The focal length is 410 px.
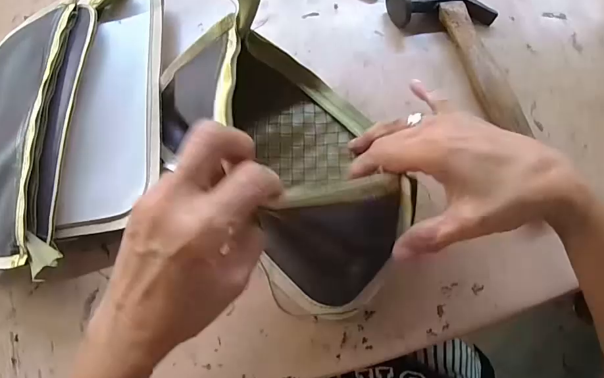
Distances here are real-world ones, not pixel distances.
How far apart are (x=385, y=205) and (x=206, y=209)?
0.363ft

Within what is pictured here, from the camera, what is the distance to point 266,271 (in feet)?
0.895

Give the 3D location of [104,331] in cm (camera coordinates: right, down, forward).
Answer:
(-9.8, 6.6, 17.3)

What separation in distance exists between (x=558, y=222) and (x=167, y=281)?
0.666 feet

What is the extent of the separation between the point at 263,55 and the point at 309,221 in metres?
0.116

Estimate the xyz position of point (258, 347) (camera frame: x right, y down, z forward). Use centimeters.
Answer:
(-3.0, 10.8, 26.3)

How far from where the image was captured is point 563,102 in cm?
30.0

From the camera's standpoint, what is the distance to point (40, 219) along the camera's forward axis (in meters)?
0.246

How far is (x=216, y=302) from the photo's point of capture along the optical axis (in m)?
0.181

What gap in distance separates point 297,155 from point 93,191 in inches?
6.11

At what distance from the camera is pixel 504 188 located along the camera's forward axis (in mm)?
179

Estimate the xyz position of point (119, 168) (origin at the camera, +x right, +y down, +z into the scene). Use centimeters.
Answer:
(-13.5, -1.9, 28.0)

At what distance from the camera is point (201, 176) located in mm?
173

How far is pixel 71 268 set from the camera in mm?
284

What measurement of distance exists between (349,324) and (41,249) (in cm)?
22.3

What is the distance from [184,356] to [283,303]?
0.273 ft

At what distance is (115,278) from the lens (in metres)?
0.180

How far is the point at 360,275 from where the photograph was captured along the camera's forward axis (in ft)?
0.834
